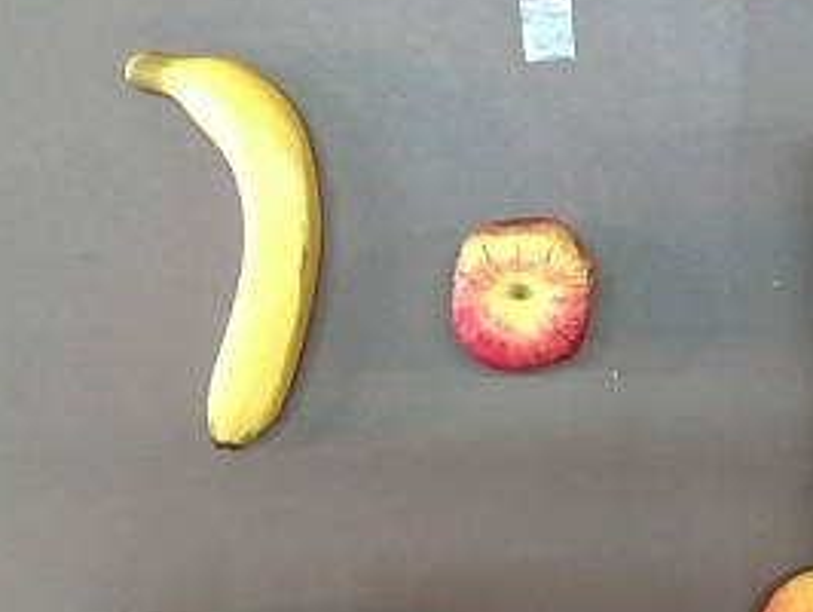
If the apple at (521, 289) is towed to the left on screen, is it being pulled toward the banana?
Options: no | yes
yes

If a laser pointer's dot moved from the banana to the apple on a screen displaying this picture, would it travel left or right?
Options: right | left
right

